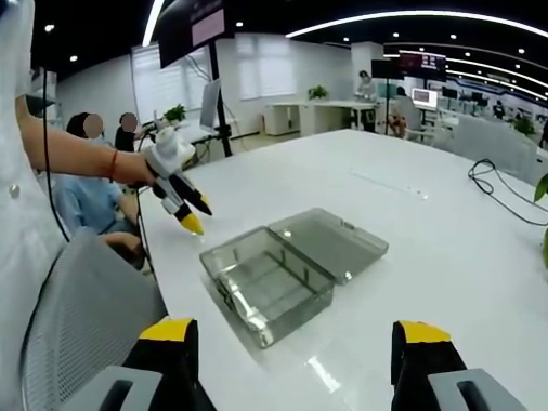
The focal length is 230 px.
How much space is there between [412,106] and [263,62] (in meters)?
4.170

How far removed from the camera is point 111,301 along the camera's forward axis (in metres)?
0.211

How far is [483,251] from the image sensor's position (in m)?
0.284

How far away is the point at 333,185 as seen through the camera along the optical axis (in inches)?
23.22

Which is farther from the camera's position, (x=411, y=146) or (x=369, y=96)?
(x=369, y=96)

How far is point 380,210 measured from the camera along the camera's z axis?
45.3 cm

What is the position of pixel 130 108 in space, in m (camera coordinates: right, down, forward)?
(-3.133, -2.129, 3.943)

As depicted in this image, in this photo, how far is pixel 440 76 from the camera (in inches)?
70.81

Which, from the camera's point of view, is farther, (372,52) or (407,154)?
(372,52)

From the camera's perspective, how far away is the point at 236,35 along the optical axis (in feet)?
14.056

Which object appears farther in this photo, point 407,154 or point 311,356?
point 407,154

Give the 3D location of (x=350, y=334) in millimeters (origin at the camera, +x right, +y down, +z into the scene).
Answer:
(86, 148, 223)

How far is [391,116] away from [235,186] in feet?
12.935

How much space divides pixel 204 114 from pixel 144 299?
1017mm

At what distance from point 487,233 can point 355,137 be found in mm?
862

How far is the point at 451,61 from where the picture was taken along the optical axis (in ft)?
12.962

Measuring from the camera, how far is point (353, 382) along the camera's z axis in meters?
0.170

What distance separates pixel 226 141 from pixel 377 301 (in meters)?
1.048

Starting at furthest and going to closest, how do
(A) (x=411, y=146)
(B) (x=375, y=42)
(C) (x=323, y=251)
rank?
(B) (x=375, y=42) > (A) (x=411, y=146) > (C) (x=323, y=251)

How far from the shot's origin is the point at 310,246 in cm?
33.9

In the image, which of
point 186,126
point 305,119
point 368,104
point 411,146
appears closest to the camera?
point 411,146

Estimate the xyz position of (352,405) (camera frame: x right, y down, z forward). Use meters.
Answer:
(0.070, 0.190, 0.147)

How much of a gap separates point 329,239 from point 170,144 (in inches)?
11.98
